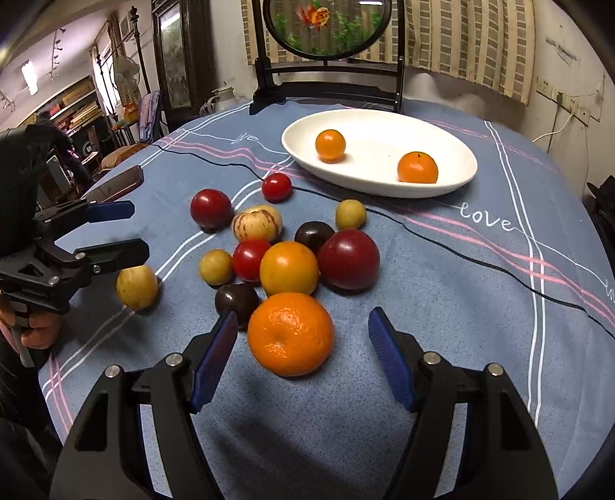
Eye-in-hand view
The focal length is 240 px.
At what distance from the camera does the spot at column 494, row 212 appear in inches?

8

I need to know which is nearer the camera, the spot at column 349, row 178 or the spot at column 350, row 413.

spot at column 350, row 413

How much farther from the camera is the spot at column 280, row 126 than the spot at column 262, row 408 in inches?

11

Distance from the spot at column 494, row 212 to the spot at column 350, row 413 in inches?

9

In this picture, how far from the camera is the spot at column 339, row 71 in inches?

16

